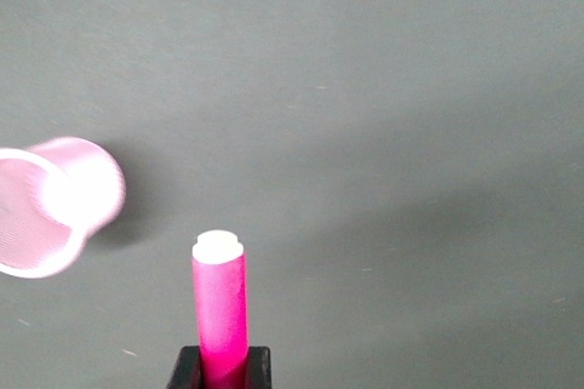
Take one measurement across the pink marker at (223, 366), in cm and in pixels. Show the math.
True span ≈ 1.4 cm
Edge pixels: (203, 367), (246, 365)
Span in pixels = √((246 − 203)² + (367 − 365)²) = 43 px
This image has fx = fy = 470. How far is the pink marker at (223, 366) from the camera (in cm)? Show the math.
Distance = focal length × true span / span in pixels = 470 × 1.4 / 43 = 15.3 cm
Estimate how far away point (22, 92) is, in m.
0.384
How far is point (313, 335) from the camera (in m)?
0.434
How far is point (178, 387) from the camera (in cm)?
13.3
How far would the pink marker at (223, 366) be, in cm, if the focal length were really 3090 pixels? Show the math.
Distance = focal length × true span / span in pixels = 3090 × 1.4 / 43 = 100.6 cm
